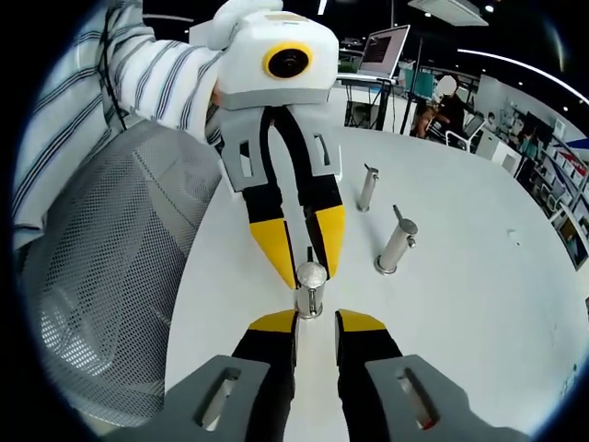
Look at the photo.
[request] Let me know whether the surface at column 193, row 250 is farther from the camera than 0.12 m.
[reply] Yes.
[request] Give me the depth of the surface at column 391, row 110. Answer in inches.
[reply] About 64.3 in.
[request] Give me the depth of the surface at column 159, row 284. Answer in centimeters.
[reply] About 18.0 cm.
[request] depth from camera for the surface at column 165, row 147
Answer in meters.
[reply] About 0.233 m.
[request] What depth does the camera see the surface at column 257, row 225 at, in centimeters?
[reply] About 11.1 cm.
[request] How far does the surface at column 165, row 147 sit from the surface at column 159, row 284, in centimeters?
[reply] About 20.9 cm.
